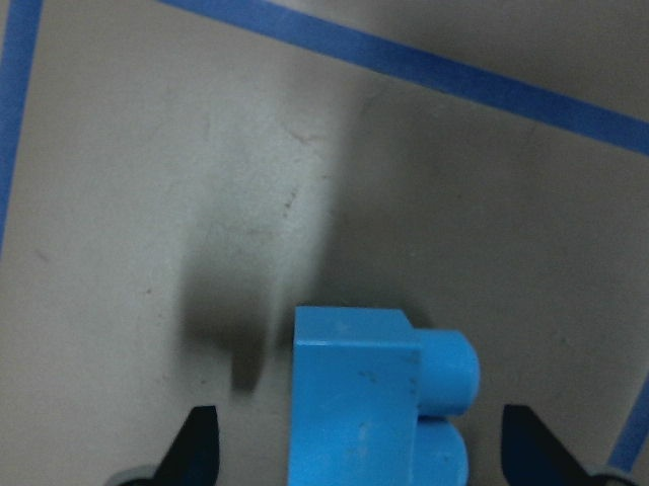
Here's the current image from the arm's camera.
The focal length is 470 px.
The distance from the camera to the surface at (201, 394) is 6.7 inches.
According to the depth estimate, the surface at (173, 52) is 5.8 inches from the camera.
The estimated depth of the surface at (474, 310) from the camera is 6.5 inches.
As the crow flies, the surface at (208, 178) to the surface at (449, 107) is 3.2 inches.
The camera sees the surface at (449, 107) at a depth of 6.0 inches.
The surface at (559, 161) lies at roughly 6.1 inches from the camera.
